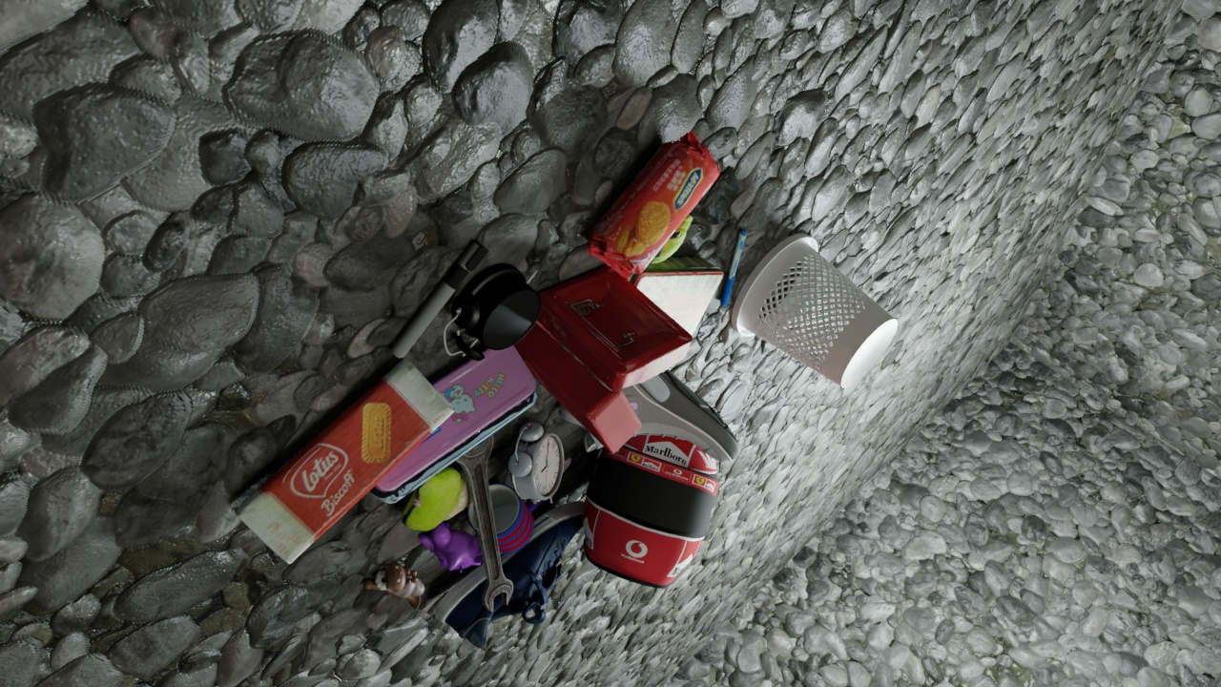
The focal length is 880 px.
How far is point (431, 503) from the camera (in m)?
1.067
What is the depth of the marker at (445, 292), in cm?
87.4
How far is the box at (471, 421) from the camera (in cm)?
98.8
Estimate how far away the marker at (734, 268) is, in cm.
129.8
